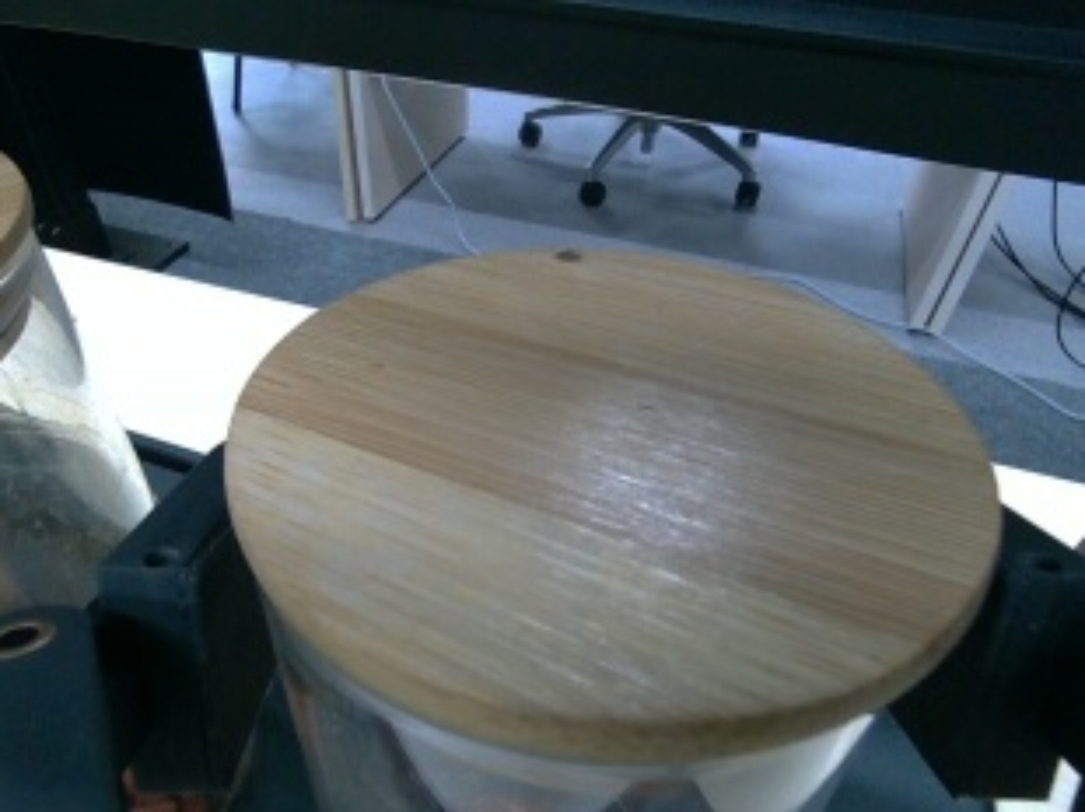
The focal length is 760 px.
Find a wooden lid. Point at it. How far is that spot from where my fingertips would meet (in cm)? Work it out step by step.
Where the fingertips would meet: pixel (545, 479), depth: about 11.2 cm
Wooden lid: pixel (614, 491), depth: about 6.3 cm
Forward = object depth - fingertip depth = 6.3 - 11.2 = -4.9 cm
Right of the fingertips: about 0.2 cm
Down from the fingertips: about -0.3 cm
Distance = sqrt(forward^2 + right^2 + down^2) = sqrt((-4.9)^2 + 0.2^2 + (-0.3)^2) = 4.9 cm
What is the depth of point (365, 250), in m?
1.67
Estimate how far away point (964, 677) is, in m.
0.07
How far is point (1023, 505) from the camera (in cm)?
28.8
